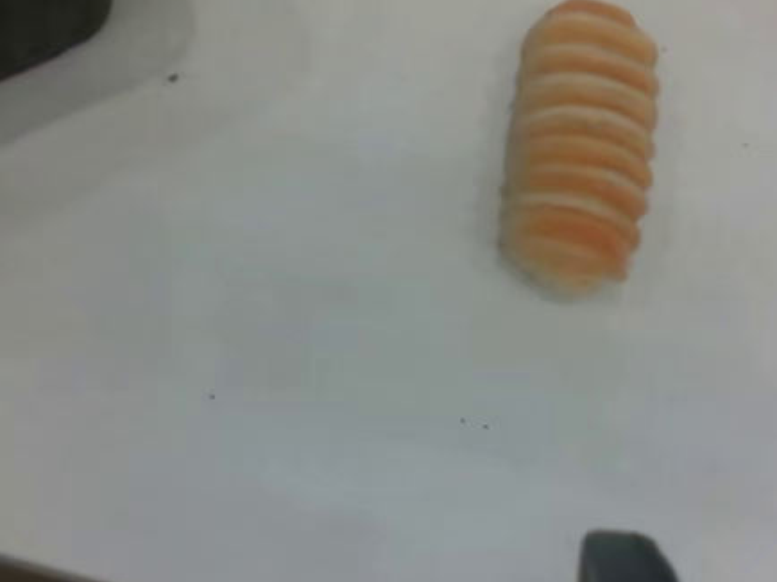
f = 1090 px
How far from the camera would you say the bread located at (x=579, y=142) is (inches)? 18.2in
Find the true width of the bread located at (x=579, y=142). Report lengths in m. 0.062m
